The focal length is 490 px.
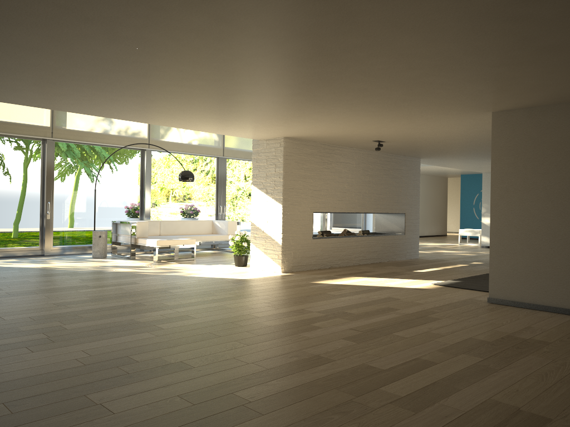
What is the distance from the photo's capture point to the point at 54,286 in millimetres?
5556

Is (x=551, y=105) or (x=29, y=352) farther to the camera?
(x=551, y=105)

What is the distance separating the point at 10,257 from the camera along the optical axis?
838 cm

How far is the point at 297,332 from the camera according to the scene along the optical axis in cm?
368

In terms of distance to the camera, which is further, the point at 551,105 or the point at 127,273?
the point at 127,273

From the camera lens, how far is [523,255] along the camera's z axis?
480cm

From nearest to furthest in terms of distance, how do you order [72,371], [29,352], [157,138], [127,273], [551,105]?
[72,371]
[29,352]
[551,105]
[127,273]
[157,138]

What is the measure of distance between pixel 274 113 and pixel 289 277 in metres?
2.36

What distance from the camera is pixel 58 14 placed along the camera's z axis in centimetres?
266

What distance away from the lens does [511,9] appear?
249 centimetres

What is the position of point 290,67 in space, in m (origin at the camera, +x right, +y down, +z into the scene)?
(0.04, -1.02, 3.59)

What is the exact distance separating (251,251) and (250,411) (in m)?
5.30

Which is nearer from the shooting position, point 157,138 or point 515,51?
point 515,51

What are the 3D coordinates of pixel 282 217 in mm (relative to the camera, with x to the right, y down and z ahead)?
(-36, 143, 7053)

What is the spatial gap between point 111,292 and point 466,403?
13.0 ft

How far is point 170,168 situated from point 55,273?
421 cm

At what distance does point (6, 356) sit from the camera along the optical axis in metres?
2.98

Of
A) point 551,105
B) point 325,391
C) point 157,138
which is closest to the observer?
point 325,391

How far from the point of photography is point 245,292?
212 inches

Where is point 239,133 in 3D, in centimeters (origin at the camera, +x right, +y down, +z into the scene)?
(-63, -102, 679)

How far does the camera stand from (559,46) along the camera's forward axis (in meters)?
3.04

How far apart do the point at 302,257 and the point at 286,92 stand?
349cm

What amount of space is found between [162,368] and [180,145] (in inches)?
321
